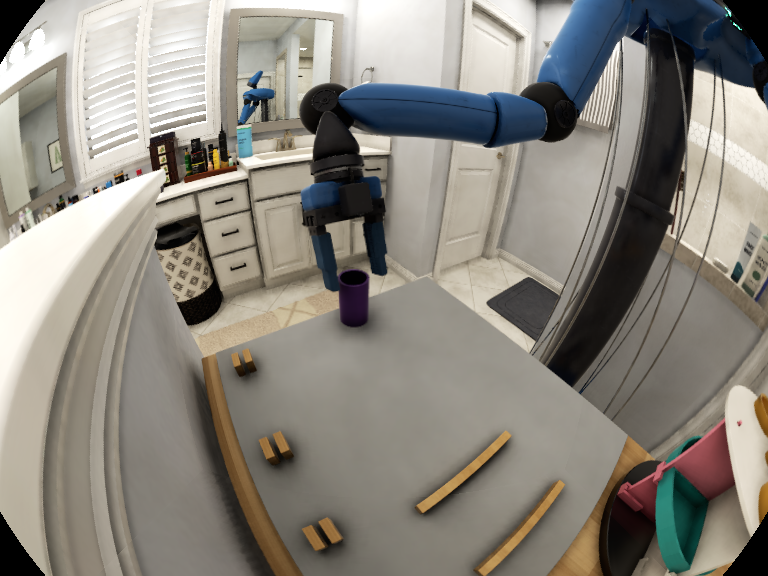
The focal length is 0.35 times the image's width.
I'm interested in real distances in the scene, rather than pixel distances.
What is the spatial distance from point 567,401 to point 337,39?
2.466 meters

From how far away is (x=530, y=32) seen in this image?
3.837 ft

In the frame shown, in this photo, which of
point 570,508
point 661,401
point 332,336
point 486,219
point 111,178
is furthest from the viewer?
point 486,219

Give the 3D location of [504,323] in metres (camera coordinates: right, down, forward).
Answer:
(0.804, 0.237, 1.654)

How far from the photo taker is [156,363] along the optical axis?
0.621ft

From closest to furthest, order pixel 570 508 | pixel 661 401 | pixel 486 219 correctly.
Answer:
pixel 570 508, pixel 661 401, pixel 486 219

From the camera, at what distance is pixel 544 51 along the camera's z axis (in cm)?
125.6

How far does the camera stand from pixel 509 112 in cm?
26.4

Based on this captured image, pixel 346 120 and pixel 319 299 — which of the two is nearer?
pixel 346 120

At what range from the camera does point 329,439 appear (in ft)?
0.818

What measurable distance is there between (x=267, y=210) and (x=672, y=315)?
6.727ft

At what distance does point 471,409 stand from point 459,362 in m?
0.075

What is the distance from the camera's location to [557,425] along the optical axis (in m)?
0.258

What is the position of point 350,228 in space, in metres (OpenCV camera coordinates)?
(-0.240, -0.426, 1.877)

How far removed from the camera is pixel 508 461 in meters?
0.228

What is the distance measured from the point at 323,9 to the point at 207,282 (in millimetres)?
2224

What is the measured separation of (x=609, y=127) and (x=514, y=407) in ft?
6.783

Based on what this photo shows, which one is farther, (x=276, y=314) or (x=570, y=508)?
(x=276, y=314)

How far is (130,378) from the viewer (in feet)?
0.421

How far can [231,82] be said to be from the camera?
1242 millimetres

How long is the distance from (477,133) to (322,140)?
0.635 feet

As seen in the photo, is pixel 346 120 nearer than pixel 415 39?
Yes

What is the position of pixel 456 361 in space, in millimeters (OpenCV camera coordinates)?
(99, 101, 349)
